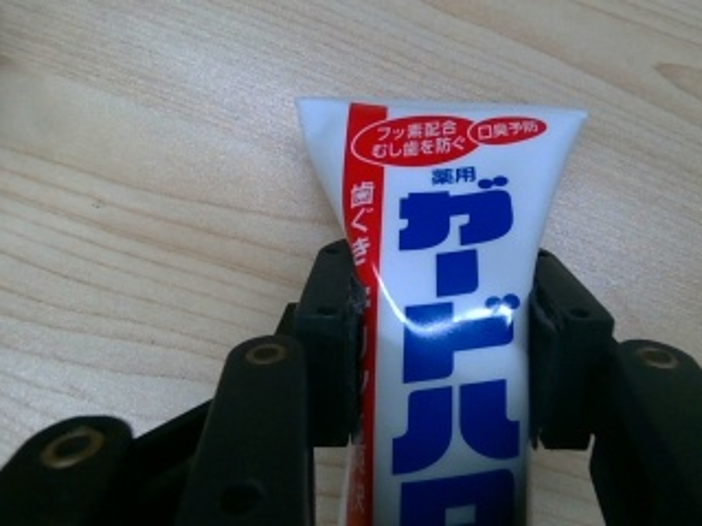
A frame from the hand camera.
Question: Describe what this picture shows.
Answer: A black gripper holds a white tube with blue and red Japanese packaging above a light wood-grain surface.

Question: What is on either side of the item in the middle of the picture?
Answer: The black jaws of a gripper are on either side of it.

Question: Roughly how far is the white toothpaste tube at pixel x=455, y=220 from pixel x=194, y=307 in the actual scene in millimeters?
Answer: 67 millimetres

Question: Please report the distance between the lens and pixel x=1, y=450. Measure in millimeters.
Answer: 113 millimetres

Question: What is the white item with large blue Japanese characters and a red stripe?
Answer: A tube of toothpaste

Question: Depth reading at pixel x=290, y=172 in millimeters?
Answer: 119 millimetres

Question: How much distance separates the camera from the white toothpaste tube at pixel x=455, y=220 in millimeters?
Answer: 81 millimetres

